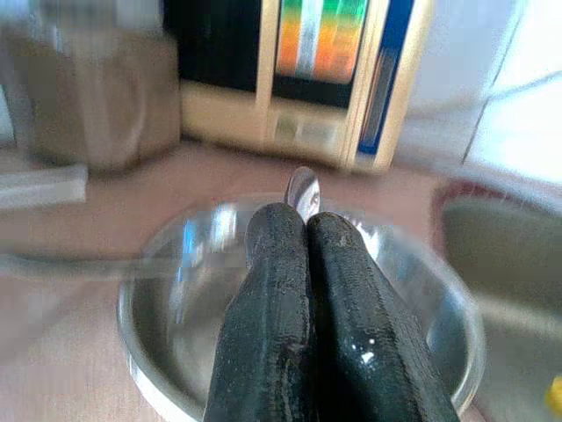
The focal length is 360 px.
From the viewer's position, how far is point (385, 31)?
10.98 inches

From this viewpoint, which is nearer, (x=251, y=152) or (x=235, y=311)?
(x=235, y=311)

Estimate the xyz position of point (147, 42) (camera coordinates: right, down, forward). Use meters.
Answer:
(-0.108, -0.133, 0.283)

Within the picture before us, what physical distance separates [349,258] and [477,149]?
45.2 centimetres

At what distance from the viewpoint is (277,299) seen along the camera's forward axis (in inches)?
2.37

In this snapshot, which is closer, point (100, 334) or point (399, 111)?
point (100, 334)

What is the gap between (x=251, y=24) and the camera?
30.3 cm

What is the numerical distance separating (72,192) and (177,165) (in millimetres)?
95

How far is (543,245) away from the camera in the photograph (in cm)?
38.0

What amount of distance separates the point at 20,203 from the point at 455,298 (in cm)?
28.8

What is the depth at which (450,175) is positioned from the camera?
0.406 metres

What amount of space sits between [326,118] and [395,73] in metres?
0.068

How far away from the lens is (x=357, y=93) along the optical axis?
0.305 m

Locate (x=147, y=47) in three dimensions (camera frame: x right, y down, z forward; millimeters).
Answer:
(-109, -130, 284)

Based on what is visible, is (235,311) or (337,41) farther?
(337,41)

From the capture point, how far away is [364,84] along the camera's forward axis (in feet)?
0.986

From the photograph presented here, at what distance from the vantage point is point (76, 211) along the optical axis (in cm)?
25.7

